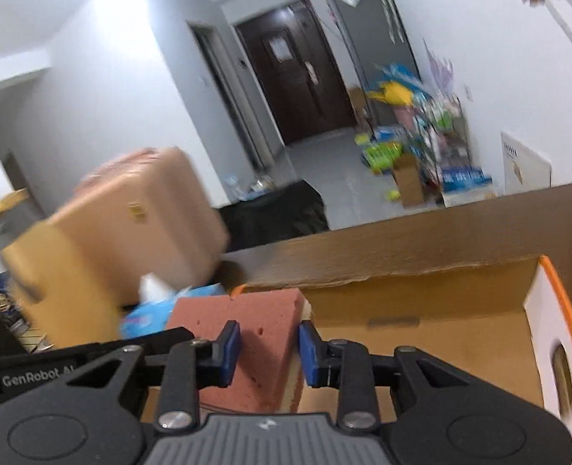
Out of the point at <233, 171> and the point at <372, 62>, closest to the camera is the point at <372, 62>.
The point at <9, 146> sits 10ft from the camera.
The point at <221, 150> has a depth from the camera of 10ft.
